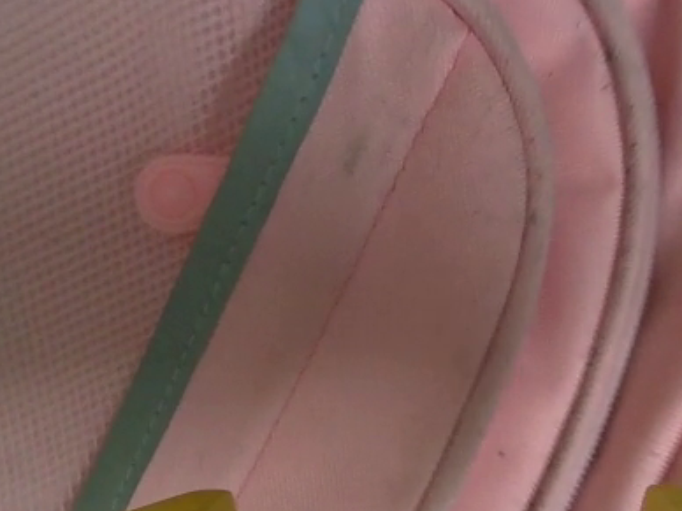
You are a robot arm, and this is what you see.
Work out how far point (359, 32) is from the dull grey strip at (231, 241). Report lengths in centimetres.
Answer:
Roughly 4.0 cm.
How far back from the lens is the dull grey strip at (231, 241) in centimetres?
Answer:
Roughly 11.6 cm.
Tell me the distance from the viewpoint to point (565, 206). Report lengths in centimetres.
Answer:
Roughly 12.0 cm.
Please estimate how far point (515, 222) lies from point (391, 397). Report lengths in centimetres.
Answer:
Roughly 3.8 cm.
